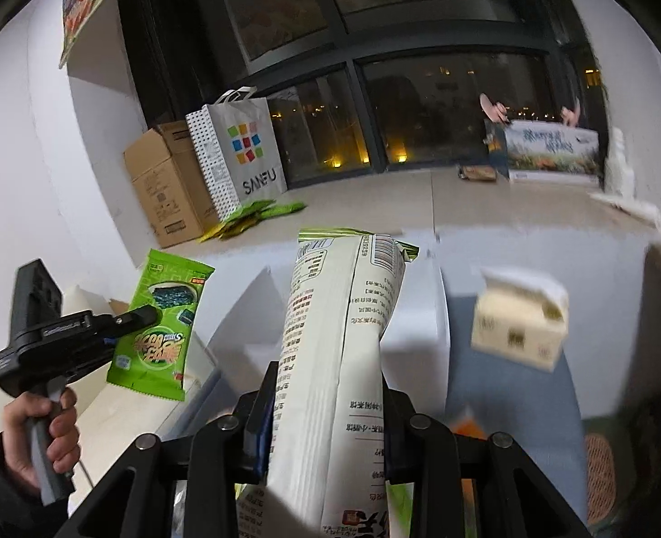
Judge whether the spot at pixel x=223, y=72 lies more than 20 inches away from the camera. yes
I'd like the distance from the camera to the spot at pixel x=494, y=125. approximately 0.608 metres
